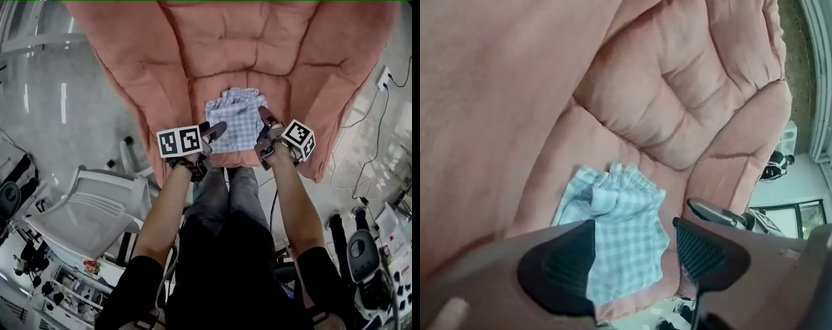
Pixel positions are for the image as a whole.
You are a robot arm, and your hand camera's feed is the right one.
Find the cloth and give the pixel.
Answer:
(620, 223)

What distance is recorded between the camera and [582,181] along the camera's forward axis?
157 millimetres

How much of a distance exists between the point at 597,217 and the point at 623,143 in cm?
15.1

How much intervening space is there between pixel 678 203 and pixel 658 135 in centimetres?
18.2

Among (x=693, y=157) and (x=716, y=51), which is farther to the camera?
(x=693, y=157)

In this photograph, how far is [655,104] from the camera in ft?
0.760

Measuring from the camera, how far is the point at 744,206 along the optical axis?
0.270 meters

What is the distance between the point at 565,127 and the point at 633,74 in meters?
0.129

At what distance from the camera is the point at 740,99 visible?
253 mm

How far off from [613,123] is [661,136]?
0.390 ft

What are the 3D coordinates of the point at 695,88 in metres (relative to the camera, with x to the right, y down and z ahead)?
(0.148, -0.164, 0.230)

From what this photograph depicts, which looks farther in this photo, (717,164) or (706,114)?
(717,164)

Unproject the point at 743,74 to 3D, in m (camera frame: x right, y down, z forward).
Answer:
(0.287, -0.219, 0.198)

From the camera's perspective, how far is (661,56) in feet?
0.544

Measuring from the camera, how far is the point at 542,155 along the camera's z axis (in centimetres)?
12.4

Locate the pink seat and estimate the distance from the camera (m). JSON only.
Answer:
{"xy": [684, 95], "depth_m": 0.246}

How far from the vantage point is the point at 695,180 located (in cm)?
32.9

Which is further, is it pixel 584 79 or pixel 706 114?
pixel 706 114

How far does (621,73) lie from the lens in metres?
0.164
